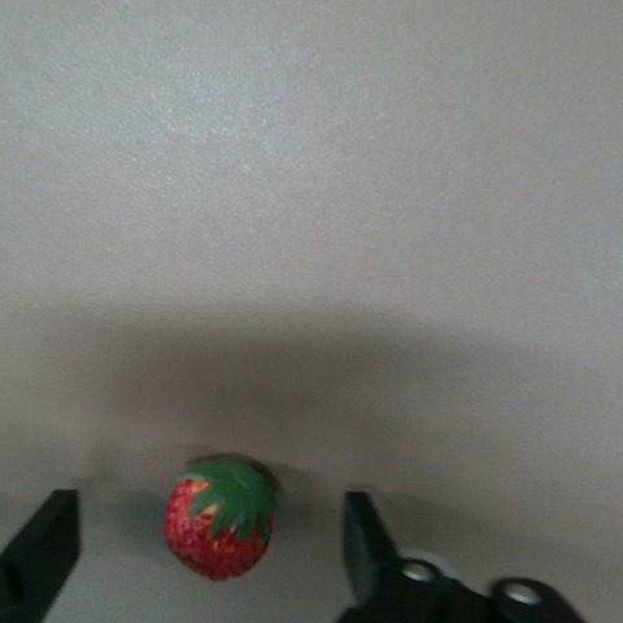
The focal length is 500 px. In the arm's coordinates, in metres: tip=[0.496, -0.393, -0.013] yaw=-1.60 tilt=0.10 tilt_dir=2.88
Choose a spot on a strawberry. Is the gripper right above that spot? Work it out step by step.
Strawberry: at (222, 500)
Going straight down, the gripper lands at: (211, 507)
Gap right in the picture ≈ 0.006 m
Gap up in the picture ≈ 0.017 m
Picture right, in the arm's axes = (cos(yaw), sin(yaw)) = (cos(-1.60), sin(-1.60)) = (-0.029, -1.000)
Picture up, in the arm's axes = (-sin(yaw), cos(yaw)) = (1.000, -0.029)
Move = gap right * picture right + gap up * picture up = 0.006 * (-0.029, -1.000) + 0.017 * (1.000, -0.029) = (0.017, -0.006) m
Goal = tip + move = (0.496, -0.393) + (0.017, -0.006) = (0.513, -0.399) m
Length of the move = sqrt(0.017^2 + (-0.006)^2) = 0.018 m
Lined up (within 0.02 m)? 0.018 < 0.02, so yes
